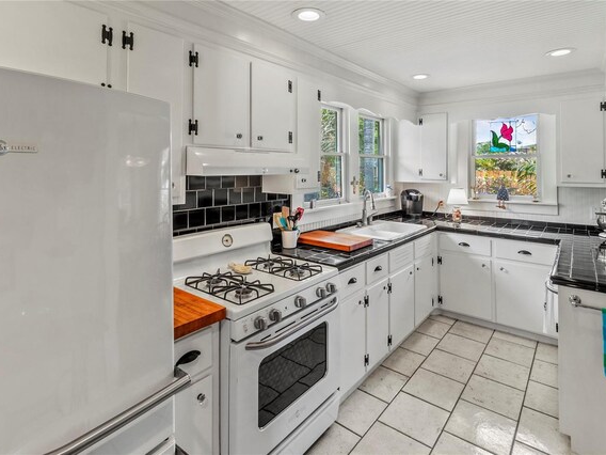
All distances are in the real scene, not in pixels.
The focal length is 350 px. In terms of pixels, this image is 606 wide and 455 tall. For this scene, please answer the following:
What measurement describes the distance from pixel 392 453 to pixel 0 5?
271cm

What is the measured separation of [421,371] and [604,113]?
9.40 feet

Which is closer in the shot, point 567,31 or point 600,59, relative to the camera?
point 567,31

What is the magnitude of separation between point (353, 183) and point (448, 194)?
1.54 m

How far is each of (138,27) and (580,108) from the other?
374 centimetres

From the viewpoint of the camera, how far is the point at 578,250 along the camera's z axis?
8.64 ft

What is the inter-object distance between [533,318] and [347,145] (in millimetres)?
2374

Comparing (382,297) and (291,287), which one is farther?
(382,297)

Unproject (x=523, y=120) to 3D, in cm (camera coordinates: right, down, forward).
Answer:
(246, -120, 389)

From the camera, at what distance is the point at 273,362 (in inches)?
67.0

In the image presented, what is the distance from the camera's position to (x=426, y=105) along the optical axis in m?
4.42

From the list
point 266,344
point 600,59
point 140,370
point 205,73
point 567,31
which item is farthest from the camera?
point 600,59

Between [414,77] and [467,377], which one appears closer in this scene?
[467,377]

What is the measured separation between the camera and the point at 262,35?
7.75 feet

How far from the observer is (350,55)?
299 cm

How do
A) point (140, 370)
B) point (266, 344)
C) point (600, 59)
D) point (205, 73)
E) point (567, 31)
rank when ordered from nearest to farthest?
point (140, 370)
point (266, 344)
point (205, 73)
point (567, 31)
point (600, 59)

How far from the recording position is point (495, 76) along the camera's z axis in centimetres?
362

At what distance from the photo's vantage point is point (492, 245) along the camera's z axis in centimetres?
340

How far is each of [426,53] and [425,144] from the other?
1373mm

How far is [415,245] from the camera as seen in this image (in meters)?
3.22

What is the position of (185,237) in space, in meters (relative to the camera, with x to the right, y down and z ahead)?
(-0.67, 0.06, 2.02)

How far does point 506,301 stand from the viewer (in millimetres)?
3357

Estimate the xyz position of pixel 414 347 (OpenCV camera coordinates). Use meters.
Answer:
(1.01, 1.09, 3.19)
